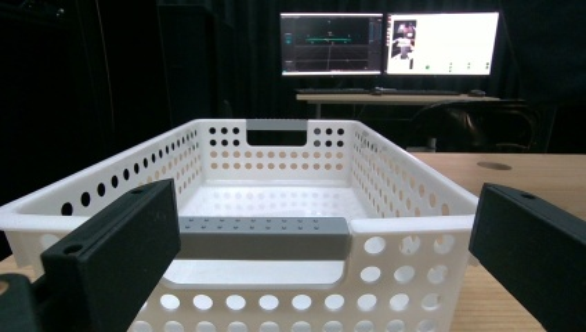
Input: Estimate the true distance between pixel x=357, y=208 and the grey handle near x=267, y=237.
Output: 23.3 centimetres
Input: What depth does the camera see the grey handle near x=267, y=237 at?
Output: 11.1 centimetres
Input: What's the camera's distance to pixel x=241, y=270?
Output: 23.3 centimetres
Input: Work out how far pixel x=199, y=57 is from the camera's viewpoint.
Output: 149.6 centimetres
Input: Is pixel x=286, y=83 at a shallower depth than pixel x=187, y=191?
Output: no
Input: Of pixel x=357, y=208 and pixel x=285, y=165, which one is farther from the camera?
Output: pixel x=285, y=165
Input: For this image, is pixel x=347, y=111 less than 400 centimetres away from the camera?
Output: yes
